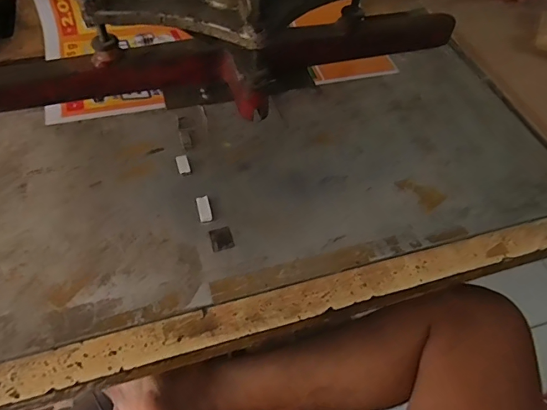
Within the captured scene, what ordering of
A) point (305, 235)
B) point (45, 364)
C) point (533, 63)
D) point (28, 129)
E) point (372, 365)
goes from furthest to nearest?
point (533, 63) > point (372, 365) > point (28, 129) > point (305, 235) > point (45, 364)

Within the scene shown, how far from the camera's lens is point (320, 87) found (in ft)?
1.939

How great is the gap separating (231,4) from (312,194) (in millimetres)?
215

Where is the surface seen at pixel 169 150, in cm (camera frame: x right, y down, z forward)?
(-12.2, -6.4, 51.0)

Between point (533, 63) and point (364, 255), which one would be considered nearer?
point (364, 255)

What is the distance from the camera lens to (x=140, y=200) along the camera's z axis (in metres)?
0.464

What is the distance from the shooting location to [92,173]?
0.482 m

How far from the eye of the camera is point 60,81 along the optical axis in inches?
15.23

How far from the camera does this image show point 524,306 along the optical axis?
1.761 m

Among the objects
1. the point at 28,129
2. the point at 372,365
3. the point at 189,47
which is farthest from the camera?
the point at 372,365

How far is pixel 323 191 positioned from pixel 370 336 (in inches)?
9.35

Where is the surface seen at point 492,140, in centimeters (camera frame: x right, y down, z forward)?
(28.1, -8.3, 55.9)

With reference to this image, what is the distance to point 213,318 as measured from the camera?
1.318ft

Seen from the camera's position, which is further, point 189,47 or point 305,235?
point 305,235

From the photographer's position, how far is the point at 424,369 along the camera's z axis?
22.61 inches

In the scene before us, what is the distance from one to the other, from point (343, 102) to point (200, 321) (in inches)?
13.29

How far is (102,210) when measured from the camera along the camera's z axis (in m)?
0.455

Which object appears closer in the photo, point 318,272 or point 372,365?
point 318,272

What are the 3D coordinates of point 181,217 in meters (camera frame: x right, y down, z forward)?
(-0.095, 0.012, 0.454)

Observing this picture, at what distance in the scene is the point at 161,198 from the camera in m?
0.467

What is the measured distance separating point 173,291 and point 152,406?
10.73 inches

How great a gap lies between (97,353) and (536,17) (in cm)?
80.6

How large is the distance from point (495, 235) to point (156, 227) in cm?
36.3
